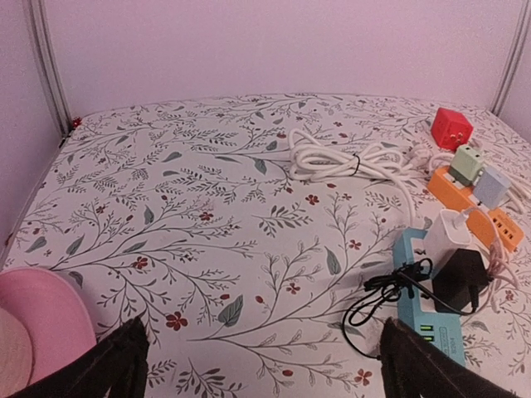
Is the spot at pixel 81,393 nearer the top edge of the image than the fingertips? No.
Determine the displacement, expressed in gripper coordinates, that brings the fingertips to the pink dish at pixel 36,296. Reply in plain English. Measured from the fingertips in the gripper's frame, the pink dish at pixel 36,296 lies 22.0 centimeters to the left, 8.7 centimeters down and 7.6 centimeters forward.
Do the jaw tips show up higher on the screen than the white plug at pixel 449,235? No.
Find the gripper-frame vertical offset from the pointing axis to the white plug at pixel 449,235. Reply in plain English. The up/down move of the end effector in its own frame that lines it up with the white plug at pixel 449,235 is 3.3 centimeters down.
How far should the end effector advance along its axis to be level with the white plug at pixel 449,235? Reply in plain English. Approx. 11.0 centimeters.
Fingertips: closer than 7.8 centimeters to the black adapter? No.
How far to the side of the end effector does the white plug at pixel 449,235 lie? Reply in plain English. Roughly 15.9 centimeters to the right for the white plug at pixel 449,235.
